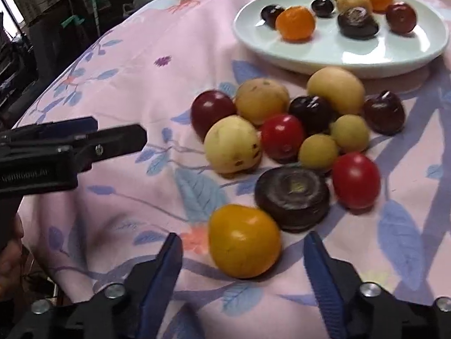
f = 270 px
Query: In this photo, which edge of the dark red plum faces toward the orange seen at (295, 24): left or right?
Result: Right.
Query: To push the orange seen at (295, 24) toward the dark red plum, should I put my hand on the right or left side of the orange seen at (295, 24), as seen from the camera?
Result: Right.
Query: Which of the orange seen at (295, 24) or the dark red plum has the larger y coordinate if y increases upward in the image?
Result: The orange.
